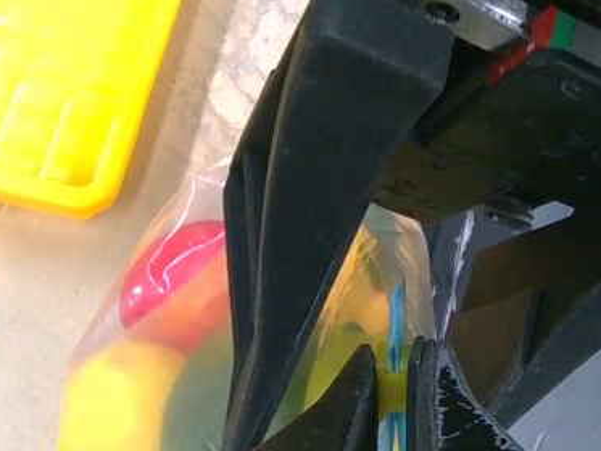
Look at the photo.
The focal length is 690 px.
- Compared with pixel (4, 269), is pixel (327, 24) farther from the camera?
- No
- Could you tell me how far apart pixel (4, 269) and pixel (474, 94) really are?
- Roughly 0.351 metres.
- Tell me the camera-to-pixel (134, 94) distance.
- That's 0.399 metres.
